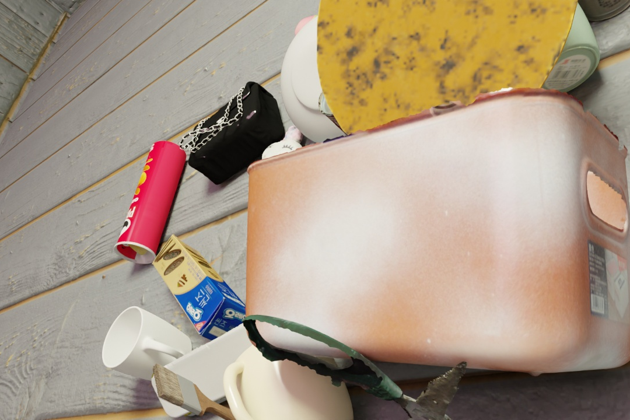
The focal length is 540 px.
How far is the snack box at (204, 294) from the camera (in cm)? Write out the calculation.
Opposite edges: (162, 245), (232, 329)
Actual size across the view ≈ 14.7 cm
Size in pixels = √((232 - 162)² + (329 - 245)²) = 109 px
Depth = focal length · actual size / size in pixels = 540 · 14.7 / 109 = 72.8 cm
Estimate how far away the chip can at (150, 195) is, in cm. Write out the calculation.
Opposite edges: (174, 143), (131, 261)
Actual size across the view ≈ 22.2 cm
Size in pixels = √((174 - 131)² + (261 - 143)²) = 126 px
Depth = focal length · actual size / size in pixels = 540 · 22.2 / 126 = 95.1 cm
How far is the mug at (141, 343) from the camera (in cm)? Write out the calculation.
Opposite edges: (119, 314), (189, 352)
Actual size across the view ≈ 10.2 cm
Size in pixels = √((189 - 119)² + (352 - 314)²) = 80 px
Depth = focal length · actual size / size in pixels = 540 · 10.2 / 80 = 68.8 cm
